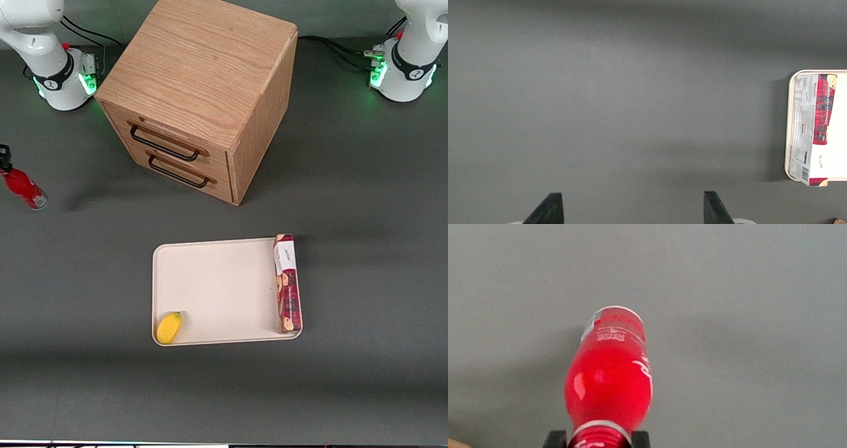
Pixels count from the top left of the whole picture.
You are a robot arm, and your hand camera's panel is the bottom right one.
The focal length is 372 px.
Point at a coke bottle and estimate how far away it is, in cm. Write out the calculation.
Location: (611, 374)
Endpoints: (565, 405), (650, 405)
Span in pixels = 650 − 565 = 85 px
Physical span ≈ 4.2 cm
Depth = focal length × physical span ÷ span in pixels = 372 × 4.2 ÷ 85 = 18.4 cm
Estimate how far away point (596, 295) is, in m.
0.435
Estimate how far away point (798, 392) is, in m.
0.467
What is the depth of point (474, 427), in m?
0.492
